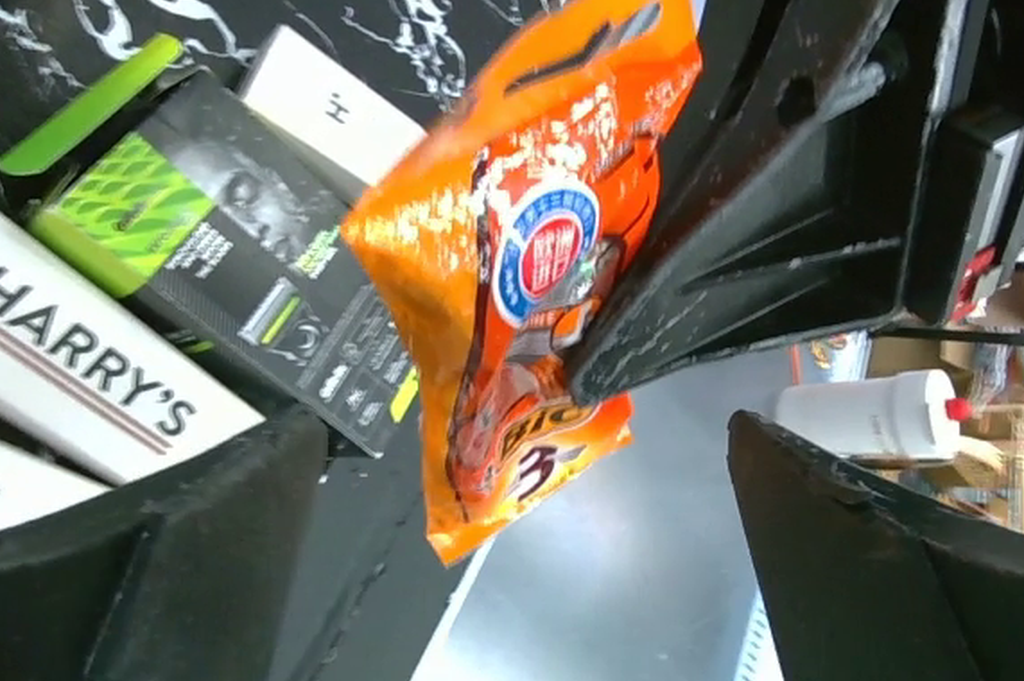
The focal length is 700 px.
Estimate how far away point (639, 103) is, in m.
0.113
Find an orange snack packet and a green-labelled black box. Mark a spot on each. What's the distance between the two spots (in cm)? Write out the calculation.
Orange snack packet: at (495, 237), depth ≈ 10.4 cm
Green-labelled black box: at (198, 219), depth ≈ 30.7 cm
Gap in the image plane ≈ 14.8 cm
Depth gap = 30.7 - 10.4 = 20.3 cm
Total distance = √(gap in the image plane² + depth gap²) = √(14.8² + 20.3²) = 25.1 cm
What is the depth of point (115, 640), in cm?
7.4
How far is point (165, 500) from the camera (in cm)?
9.0
